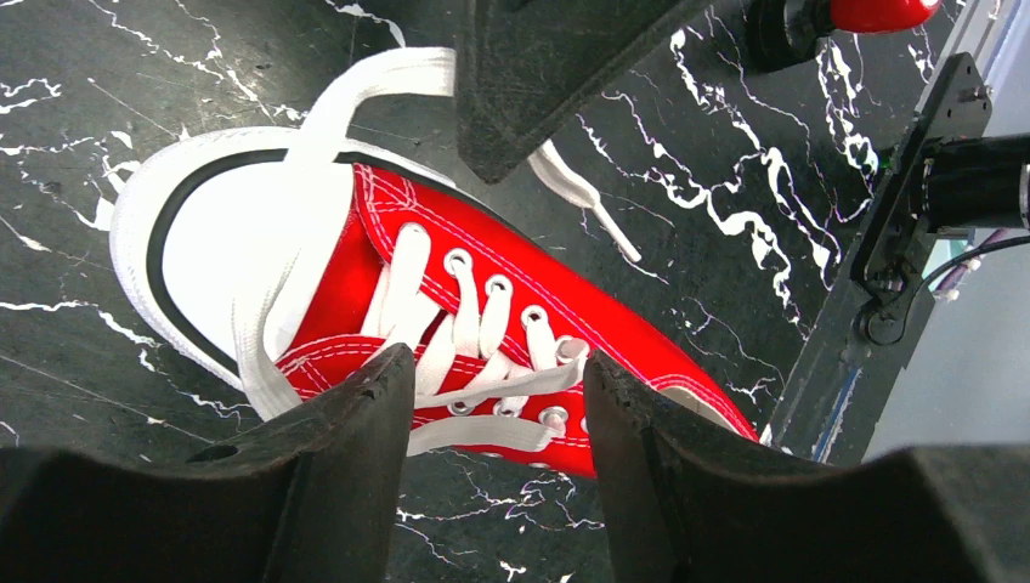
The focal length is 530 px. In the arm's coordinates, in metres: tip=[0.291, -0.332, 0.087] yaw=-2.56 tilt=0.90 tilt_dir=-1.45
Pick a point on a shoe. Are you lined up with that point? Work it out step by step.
Shoe: pixel (309, 254)
Where the gripper would land if lowered straight down: (469, 348)
Error right in the picture ≈ -0.046 m
Error up in the picture ≈ 0.029 m
Picture right, in the arm's axes = (cos(yaw), sin(yaw)) = (cos(-2.56), sin(-2.56)) = (-0.836, -0.549)
Picture up, in the arm's axes = (-sin(yaw), cos(yaw)) = (0.549, -0.836)
Move = error right * picture right + error up * picture up = -0.046 * (-0.836, -0.549) + 0.029 * (0.549, -0.836) = (0.054, 0.001) m
Target = tip + move = (0.291, -0.332) + (0.054, 0.001) = (0.345, -0.331) m
Distance to move = sqrt(0.054^2 + 0.001^2) = 0.054 m
Lined up (within 0.02 m)? 0.054 >= 0.02, so no
